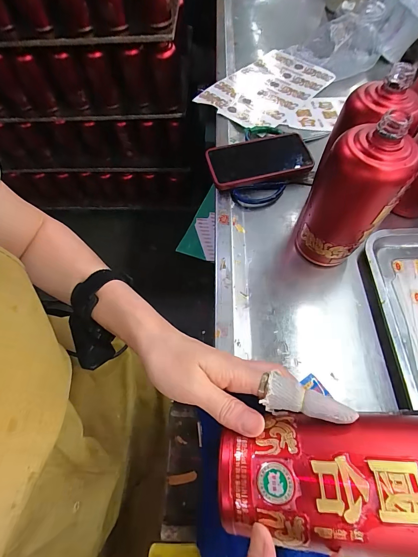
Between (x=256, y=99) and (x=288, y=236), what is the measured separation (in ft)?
1.215

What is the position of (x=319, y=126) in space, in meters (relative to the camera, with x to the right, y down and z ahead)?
(0.220, -0.302, 0.561)

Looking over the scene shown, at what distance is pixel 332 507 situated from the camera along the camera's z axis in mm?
170

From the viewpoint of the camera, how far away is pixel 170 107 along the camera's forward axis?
0.907 metres

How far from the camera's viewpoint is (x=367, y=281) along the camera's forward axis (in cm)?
37.7

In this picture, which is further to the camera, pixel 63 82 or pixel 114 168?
pixel 114 168

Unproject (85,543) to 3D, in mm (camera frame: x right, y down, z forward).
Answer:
(-121, 260, 277)

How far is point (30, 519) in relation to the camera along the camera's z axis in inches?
9.40

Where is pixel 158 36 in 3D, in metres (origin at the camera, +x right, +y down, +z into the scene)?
(-0.130, -0.630, 0.736)

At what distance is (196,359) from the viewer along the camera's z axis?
0.223 metres

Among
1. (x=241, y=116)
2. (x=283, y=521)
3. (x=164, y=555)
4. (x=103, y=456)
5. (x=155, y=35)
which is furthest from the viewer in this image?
(x=155, y=35)

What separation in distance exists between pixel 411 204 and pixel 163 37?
0.738 metres

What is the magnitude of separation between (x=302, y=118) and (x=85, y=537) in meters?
0.721

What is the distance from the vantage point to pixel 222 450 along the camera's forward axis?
21.3cm

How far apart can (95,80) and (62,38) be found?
114 mm

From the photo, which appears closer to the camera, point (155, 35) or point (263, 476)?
point (263, 476)

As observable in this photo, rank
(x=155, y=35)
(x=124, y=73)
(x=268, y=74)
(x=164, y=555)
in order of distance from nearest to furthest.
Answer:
(x=164, y=555) < (x=268, y=74) < (x=155, y=35) < (x=124, y=73)

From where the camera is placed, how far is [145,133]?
99.6cm

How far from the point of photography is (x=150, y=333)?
0.805 feet

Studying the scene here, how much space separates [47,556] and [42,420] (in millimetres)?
168

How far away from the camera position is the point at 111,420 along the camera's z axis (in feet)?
1.081

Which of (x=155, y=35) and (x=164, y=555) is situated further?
(x=155, y=35)

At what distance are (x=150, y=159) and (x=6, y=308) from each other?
104.5 cm
